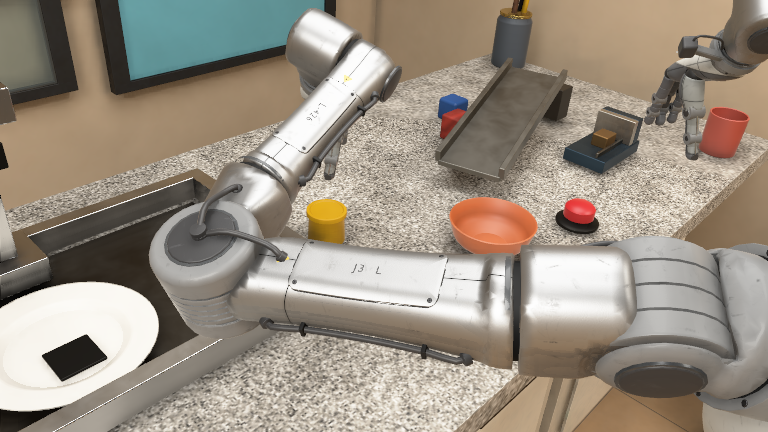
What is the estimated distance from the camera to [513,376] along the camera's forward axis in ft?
2.85

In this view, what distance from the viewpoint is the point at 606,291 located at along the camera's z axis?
472 millimetres

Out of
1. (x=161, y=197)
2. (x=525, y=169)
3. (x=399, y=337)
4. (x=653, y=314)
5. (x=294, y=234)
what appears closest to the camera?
(x=653, y=314)

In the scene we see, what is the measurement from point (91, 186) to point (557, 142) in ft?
3.32

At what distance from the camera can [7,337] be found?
85.4 cm

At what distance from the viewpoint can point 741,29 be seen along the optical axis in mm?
760

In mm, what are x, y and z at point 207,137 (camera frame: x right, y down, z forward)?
(-600, -267, 2190)

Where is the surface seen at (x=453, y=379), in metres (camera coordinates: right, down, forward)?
(0.092, 0.218, 0.857)

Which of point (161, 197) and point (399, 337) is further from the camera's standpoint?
point (161, 197)

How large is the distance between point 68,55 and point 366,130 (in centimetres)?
84.8

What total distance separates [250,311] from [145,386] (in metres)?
0.28

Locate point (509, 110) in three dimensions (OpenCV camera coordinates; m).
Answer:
(0.272, -0.229, 1.398)

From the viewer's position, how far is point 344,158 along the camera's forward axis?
1.38 m

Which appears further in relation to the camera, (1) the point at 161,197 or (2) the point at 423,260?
(1) the point at 161,197

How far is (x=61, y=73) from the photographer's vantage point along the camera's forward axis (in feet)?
5.61

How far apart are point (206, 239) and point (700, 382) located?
412 millimetres

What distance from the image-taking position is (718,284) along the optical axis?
49.1 centimetres

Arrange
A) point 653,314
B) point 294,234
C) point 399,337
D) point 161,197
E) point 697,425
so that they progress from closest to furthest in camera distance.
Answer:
point 653,314, point 399,337, point 294,234, point 161,197, point 697,425

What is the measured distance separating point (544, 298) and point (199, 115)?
184.9cm

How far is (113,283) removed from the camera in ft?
3.20

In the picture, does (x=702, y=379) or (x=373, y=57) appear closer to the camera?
(x=702, y=379)

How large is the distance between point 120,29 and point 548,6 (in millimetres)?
1271

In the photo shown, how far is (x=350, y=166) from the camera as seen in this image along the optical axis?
1.35 metres
